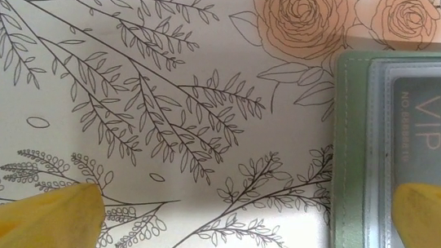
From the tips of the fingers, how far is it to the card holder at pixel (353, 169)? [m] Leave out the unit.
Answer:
0.042
